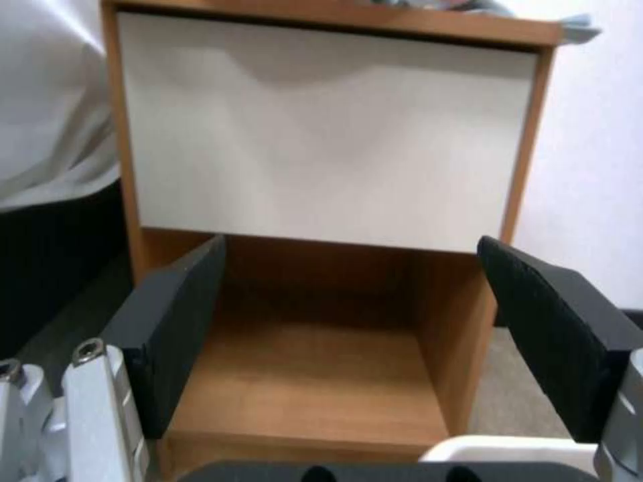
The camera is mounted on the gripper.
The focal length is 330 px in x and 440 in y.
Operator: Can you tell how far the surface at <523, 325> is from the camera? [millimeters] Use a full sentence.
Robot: From where the picture was taken, the surface at <523, 325> is about 98 mm away.
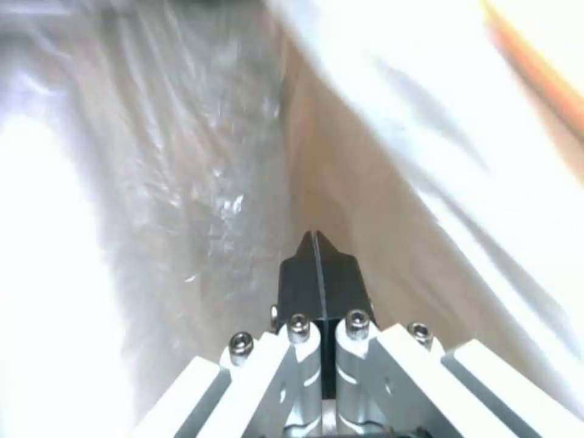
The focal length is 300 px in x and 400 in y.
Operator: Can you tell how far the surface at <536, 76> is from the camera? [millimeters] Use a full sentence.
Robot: From where the picture was taken, the surface at <536, 76> is about 198 mm away.
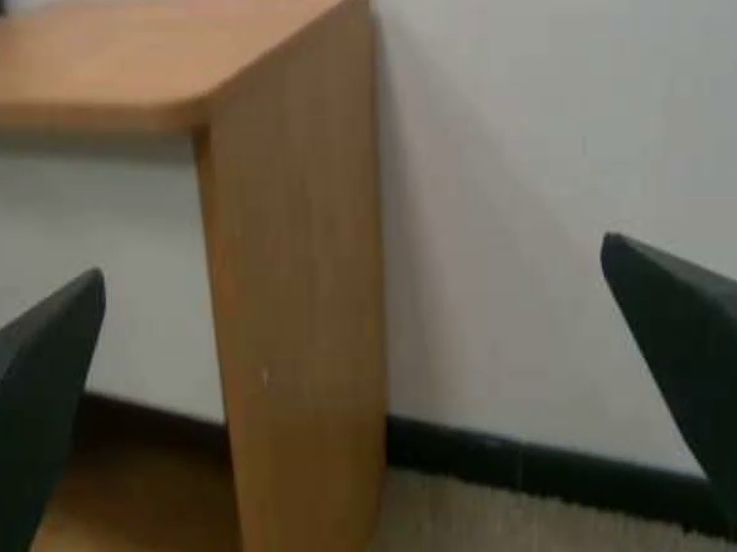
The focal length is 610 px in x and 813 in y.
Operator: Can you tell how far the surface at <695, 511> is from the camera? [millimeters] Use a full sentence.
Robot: From where the picture was taken, the surface at <695, 511> is about 721 mm away.
